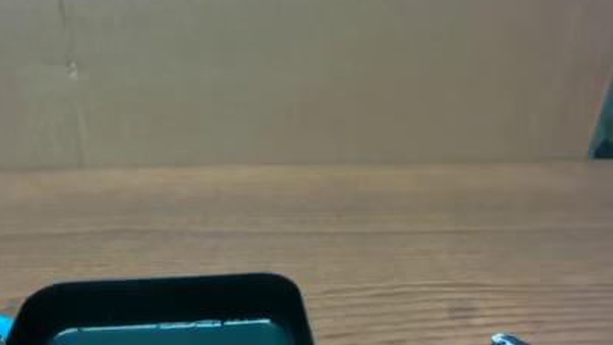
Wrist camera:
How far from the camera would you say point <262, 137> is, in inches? 24.7
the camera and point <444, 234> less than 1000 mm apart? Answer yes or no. yes
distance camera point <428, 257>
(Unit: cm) 46.8
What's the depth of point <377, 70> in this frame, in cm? 62.0
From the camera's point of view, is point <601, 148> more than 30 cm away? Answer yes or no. yes
